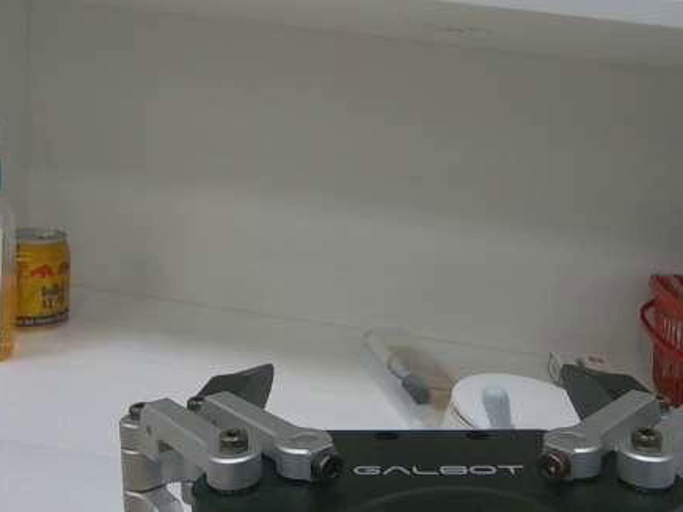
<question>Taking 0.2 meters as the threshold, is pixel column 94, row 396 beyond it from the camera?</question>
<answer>yes</answer>
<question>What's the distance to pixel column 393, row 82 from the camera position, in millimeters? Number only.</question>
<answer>652</answer>
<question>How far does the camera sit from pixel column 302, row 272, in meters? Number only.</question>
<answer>0.717</answer>
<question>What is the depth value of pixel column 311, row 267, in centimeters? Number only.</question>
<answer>71.4</answer>
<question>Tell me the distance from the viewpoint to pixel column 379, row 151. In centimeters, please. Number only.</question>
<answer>67.1</answer>
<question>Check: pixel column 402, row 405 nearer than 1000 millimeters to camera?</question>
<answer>yes</answer>
